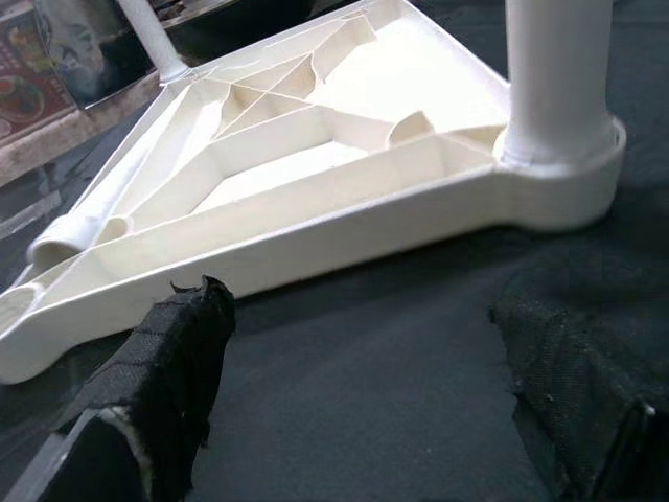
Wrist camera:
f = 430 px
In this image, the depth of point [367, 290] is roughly 19.9 cm.
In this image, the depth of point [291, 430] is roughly 16.2 cm.
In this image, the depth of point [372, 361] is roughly 17.1 cm.
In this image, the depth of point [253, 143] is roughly 31.1 cm.
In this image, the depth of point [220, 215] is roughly 21.9 cm.
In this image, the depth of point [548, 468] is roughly 7.8 cm.
